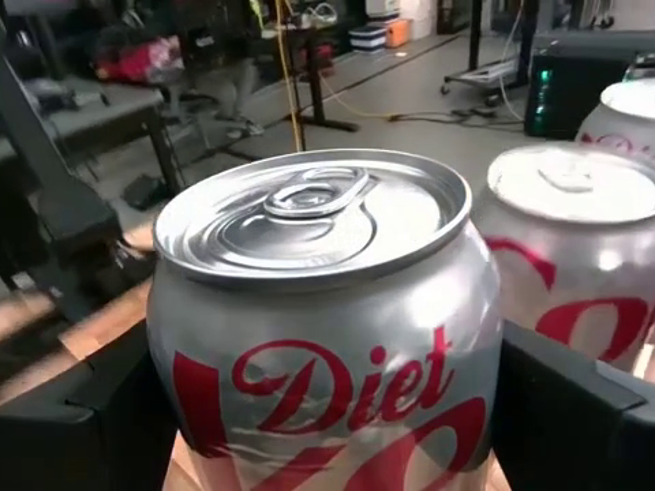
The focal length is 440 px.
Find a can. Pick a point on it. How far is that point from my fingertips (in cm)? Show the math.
Where the fingertips would meet: pixel (335, 320), depth: about 10.9 cm
Can: pixel (325, 329), depth: about 6.4 cm
Forward = object depth - fingertip depth = 6.4 - 10.9 = -4.5 cm
Right of the fingertips: about -0.6 cm
Down from the fingertips: about -0.6 cm
Total distance = sqrt(forward^2 + right^2 + down^2) = sqrt((-4.5)^2 + (-0.6)^2 + (-0.6)^2) = 4.6 cm
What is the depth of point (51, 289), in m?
0.612
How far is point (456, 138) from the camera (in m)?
2.919
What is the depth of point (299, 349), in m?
0.065
